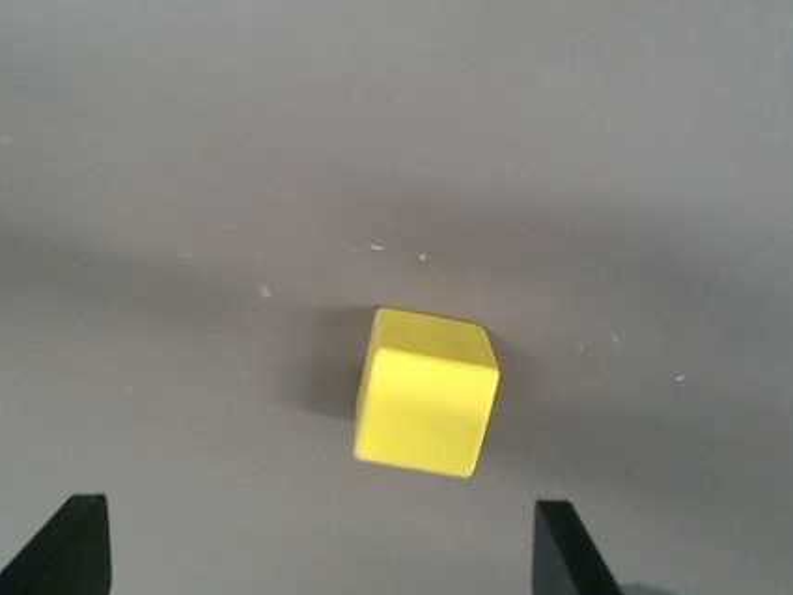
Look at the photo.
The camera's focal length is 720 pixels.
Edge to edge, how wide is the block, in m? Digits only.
0.05

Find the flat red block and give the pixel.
Not visible.

